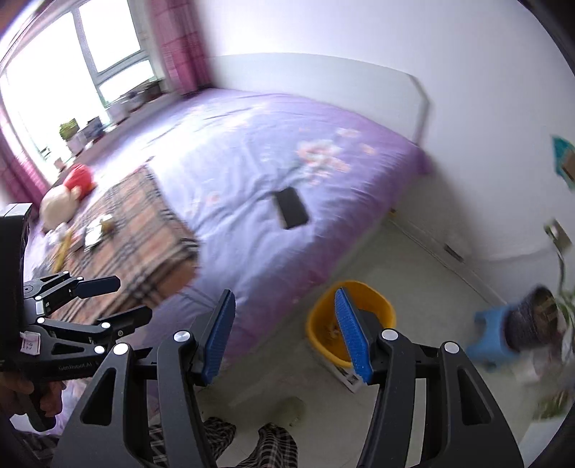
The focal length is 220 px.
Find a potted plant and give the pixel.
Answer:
(535, 316)

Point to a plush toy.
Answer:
[68, 191]

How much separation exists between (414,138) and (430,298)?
0.730m

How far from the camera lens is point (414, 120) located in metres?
0.674

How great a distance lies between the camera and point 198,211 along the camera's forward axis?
0.695 meters

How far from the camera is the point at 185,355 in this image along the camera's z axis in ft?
0.212

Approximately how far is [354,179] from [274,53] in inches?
37.62

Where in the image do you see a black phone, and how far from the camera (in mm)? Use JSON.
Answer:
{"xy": [291, 207], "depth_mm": 630}

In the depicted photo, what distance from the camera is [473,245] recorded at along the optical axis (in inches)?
29.67

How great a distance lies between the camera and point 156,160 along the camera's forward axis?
1.001 meters

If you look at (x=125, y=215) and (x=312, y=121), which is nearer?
(x=125, y=215)

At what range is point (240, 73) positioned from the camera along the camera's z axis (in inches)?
49.79

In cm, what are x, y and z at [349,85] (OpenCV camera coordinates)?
(28.1, -67.7, 78.8)

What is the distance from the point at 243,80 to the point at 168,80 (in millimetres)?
803

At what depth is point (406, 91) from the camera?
0.615 meters

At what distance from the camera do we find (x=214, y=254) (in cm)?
56.7

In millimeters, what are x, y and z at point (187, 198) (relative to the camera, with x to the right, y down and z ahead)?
(-370, -145, 753)

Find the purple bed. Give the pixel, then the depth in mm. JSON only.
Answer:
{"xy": [251, 162], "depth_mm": 809}

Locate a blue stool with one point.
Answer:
[492, 332]

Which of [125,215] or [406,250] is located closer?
[125,215]

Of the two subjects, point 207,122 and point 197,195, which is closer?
point 197,195

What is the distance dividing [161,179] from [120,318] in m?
0.928
